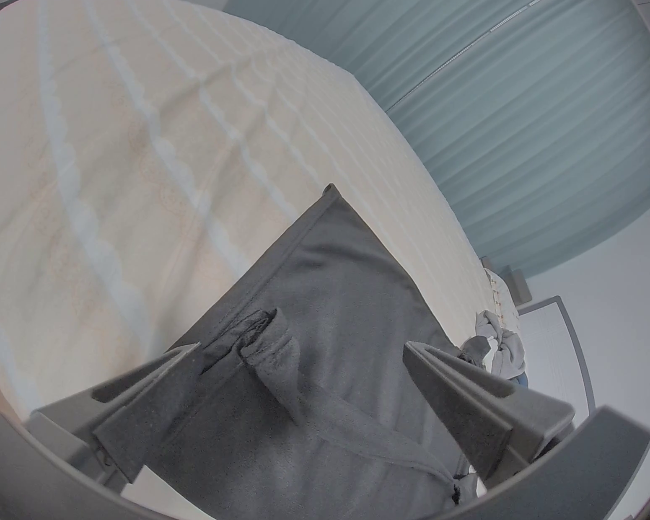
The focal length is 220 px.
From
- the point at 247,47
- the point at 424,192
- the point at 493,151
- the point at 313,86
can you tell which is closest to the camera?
the point at 247,47

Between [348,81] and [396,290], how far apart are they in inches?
37.72

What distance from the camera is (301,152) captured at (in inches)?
10.18

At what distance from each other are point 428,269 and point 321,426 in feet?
1.207

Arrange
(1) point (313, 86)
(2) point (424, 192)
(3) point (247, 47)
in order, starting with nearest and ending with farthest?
1. (3) point (247, 47)
2. (1) point (313, 86)
3. (2) point (424, 192)

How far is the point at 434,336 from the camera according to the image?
321mm

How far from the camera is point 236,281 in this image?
139 millimetres

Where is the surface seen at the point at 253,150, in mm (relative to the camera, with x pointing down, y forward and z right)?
(-111, 197, -71)

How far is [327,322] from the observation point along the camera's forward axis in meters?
0.180

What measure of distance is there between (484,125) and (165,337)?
170.5 centimetres

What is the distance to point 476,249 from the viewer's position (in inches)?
62.86

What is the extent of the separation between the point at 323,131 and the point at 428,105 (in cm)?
127.0

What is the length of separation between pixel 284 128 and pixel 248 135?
2.90 inches

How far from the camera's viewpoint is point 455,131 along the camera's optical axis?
115.5 cm

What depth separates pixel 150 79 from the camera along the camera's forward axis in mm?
128

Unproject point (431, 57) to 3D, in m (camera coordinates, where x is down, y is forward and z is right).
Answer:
(-1.200, 0.927, 0.689)

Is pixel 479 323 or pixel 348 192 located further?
pixel 479 323

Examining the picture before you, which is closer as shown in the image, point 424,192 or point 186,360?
point 186,360

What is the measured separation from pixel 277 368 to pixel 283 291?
56 millimetres

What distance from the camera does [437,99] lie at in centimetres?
107.4

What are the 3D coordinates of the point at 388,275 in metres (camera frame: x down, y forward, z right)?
(0.021, 0.278, 0.082)

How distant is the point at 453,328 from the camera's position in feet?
1.373
